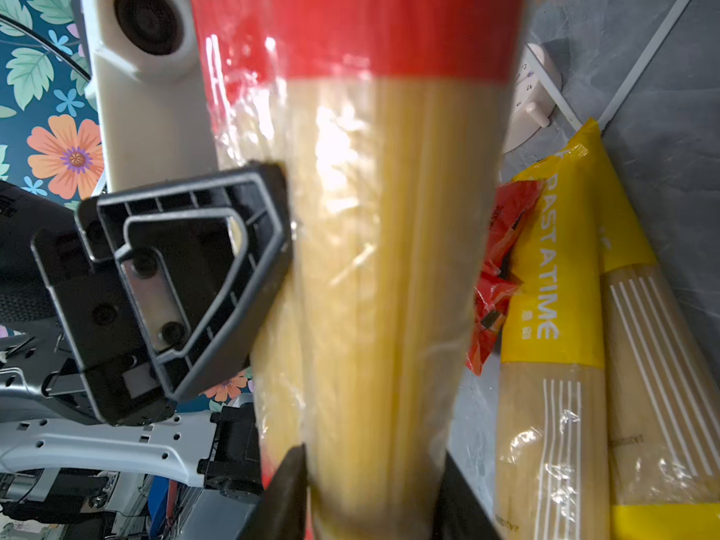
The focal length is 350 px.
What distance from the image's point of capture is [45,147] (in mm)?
520

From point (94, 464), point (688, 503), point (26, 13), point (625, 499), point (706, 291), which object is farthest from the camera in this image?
point (26, 13)

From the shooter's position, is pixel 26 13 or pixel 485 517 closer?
pixel 485 517

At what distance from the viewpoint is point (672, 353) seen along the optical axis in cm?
20.5

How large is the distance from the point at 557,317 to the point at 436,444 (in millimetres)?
228

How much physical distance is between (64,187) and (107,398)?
58.9 centimetres

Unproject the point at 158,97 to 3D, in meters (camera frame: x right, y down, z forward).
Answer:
(-0.076, -0.061, 0.131)

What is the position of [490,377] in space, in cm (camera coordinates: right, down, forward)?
(12.2, 9.3, 33.0)

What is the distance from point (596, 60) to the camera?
37.0 centimetres

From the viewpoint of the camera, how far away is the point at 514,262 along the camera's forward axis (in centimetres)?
30.2

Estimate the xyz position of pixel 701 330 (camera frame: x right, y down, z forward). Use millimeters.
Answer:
(214, 36, 219)

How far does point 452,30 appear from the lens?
4.1cm

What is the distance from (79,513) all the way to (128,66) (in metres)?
1.507

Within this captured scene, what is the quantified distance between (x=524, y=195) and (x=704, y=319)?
14.2 cm

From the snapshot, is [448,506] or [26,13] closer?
[448,506]

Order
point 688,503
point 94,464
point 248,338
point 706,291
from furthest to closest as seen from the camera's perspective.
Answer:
1. point 94,464
2. point 706,291
3. point 688,503
4. point 248,338

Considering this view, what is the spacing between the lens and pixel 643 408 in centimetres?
20.5

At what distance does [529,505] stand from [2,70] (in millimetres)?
761

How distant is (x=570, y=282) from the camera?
251 millimetres

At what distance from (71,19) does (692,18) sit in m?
0.730

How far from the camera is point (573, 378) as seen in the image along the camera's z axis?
232 mm

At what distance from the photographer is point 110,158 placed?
0.426ft

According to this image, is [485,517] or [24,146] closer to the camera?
[485,517]
